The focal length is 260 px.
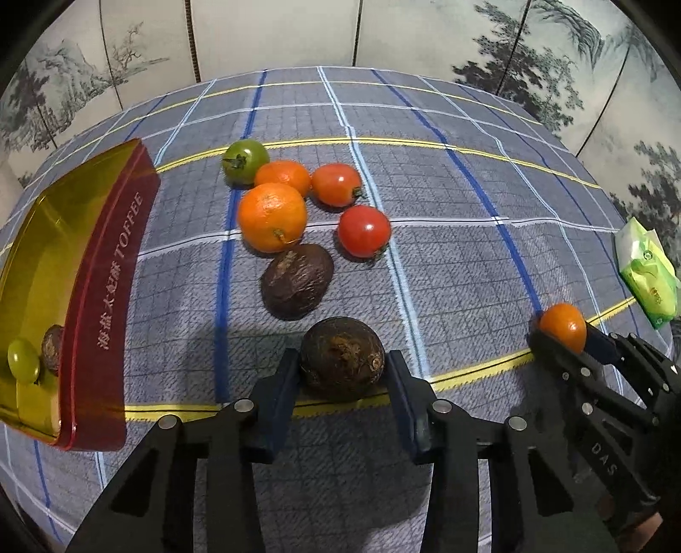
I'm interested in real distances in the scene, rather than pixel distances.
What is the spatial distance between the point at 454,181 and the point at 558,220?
13.7 centimetres

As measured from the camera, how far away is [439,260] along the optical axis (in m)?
0.164

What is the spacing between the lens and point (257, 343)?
5.05 inches

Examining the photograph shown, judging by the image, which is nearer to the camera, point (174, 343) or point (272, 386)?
point (272, 386)

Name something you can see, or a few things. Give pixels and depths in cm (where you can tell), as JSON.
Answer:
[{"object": "green tomato", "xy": [246, 161], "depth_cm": 15.9}, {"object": "green tissue pack", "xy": [647, 272]}, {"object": "green grape", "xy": [24, 360]}, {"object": "dark wrinkled brown fruit", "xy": [341, 357], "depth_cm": 10.4}]

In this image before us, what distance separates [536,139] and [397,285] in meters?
0.467

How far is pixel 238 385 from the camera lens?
0.386 feet

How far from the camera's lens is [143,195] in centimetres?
15.6

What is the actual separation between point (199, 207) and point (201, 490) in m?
0.187

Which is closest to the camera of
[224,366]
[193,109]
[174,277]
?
[224,366]

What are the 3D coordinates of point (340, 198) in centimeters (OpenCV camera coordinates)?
(0.0, -5.8, 16.2)

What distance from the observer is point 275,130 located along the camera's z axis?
0.751 feet

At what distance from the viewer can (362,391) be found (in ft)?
0.353

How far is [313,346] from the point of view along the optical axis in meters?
0.108

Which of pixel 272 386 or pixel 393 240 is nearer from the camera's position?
pixel 272 386

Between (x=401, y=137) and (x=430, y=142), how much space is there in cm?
3.3

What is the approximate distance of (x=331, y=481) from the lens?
0.324ft

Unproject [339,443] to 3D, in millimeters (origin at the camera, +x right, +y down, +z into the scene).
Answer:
(-1, 74, 109)
